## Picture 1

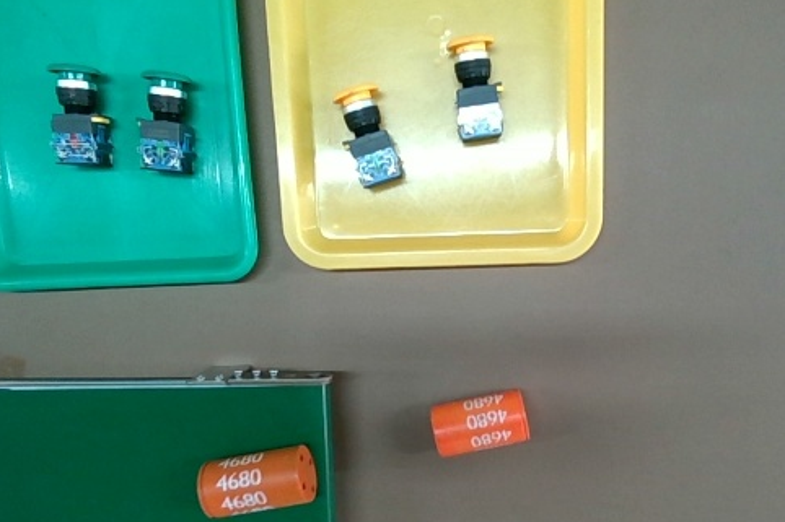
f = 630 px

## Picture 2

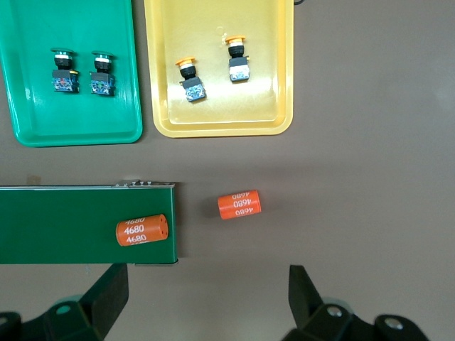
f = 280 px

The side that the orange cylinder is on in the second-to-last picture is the left.
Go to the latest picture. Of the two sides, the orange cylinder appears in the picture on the left.
